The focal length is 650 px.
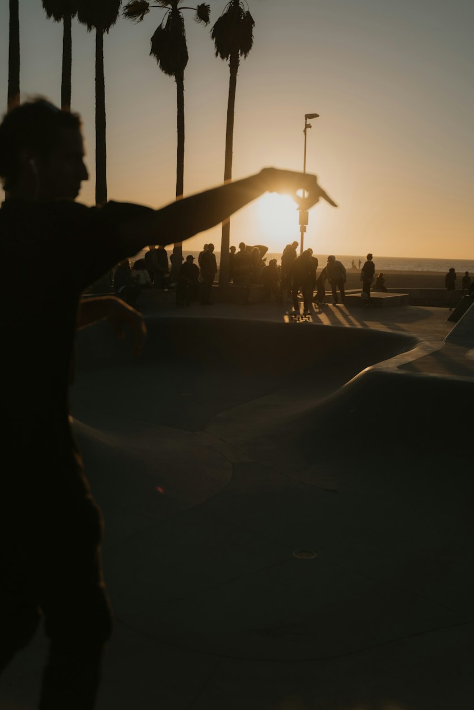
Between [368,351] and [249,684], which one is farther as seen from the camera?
[368,351]

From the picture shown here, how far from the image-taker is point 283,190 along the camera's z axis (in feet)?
5.86

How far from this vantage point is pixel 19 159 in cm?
172

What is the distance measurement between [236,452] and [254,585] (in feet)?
11.1

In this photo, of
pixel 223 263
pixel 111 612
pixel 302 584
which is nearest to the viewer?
pixel 111 612

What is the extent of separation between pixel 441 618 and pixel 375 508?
1829mm

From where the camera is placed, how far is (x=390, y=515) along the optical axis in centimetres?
602

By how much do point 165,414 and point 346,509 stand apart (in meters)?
4.65

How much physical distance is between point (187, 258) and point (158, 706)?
17782 millimetres

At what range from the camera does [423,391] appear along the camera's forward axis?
757 centimetres

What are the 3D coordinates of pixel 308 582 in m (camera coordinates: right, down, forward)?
(0.51, 1.63, 4.75)

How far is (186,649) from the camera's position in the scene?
391cm

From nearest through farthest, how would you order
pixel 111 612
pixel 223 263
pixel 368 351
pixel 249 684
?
pixel 111 612, pixel 249 684, pixel 368 351, pixel 223 263

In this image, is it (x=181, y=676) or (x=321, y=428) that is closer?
(x=181, y=676)

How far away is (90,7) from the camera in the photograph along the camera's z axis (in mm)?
23152

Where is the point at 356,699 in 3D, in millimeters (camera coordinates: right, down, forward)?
(617, 1791, 3462)

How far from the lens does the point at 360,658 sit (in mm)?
3905

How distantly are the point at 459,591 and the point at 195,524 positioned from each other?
2186 mm

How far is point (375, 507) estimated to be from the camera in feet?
20.3

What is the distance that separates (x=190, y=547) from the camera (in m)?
5.25

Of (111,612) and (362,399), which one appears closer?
(111,612)

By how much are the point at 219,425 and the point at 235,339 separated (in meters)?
5.63

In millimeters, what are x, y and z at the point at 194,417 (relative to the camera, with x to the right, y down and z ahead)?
(-651, 965, 10045)
